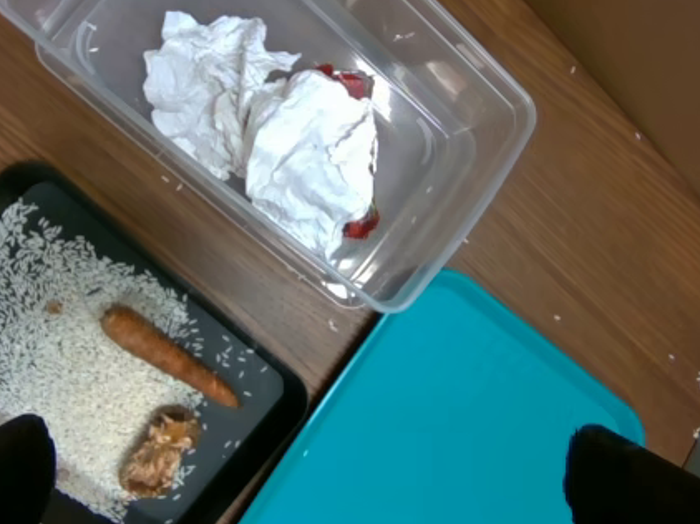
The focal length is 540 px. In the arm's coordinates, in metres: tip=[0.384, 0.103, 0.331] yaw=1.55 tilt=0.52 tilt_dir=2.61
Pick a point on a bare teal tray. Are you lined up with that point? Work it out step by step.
Bare teal tray: at (422, 466)
Going straight down, the gripper lands at: (193, 295)
Offset right in the picture ≈ 0.195 m
Offset up in the picture ≈ -0.151 m
Picture right, in the arm's axes = (cos(yaw), sin(yaw)) = (cos(1.55), sin(1.55)) = (0.021, 1.000)
Picture up, in the arm's axes = (-sin(yaw), cos(yaw)) = (-1.000, 0.021)
Move = offset right × picture right + offset up × picture up = 0.195 × (0.021, 1.000) + (-0.151) × (-1.000, 0.021) = (0.155, 0.192) m
Target = tip + move = (0.384, 0.103) + (0.155, 0.192) = (0.539, 0.295) m
Distance to move = √(0.155² + 0.192²) = 0.247 m
Lined up (within 0.02 m)? 0.247 ≥ 0.02, so no
